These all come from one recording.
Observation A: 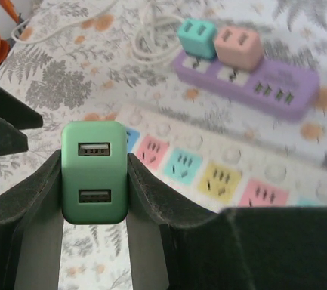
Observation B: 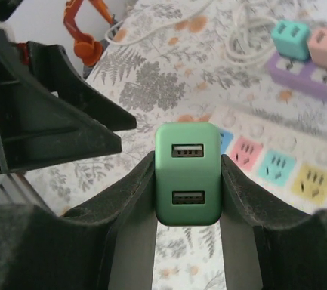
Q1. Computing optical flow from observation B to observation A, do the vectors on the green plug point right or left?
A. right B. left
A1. B

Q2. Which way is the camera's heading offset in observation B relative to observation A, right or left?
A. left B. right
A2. A

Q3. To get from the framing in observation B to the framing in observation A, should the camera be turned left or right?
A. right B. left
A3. A

